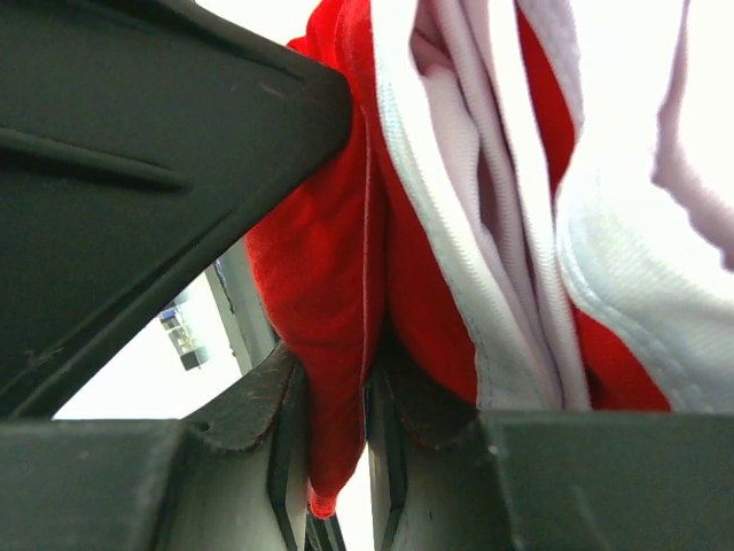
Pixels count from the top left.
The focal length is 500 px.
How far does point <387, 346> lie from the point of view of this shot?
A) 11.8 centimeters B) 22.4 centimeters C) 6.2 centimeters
A) 11.8 centimeters
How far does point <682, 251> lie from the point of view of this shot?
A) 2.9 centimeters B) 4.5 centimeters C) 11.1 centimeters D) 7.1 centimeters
D) 7.1 centimeters
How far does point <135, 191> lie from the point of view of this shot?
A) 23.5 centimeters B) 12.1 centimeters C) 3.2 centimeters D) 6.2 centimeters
D) 6.2 centimeters
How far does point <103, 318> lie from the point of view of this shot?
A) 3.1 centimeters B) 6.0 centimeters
B) 6.0 centimeters
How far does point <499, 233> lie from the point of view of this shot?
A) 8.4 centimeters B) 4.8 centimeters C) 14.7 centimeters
A) 8.4 centimeters
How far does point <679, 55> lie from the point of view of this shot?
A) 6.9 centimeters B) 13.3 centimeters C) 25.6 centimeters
A) 6.9 centimeters
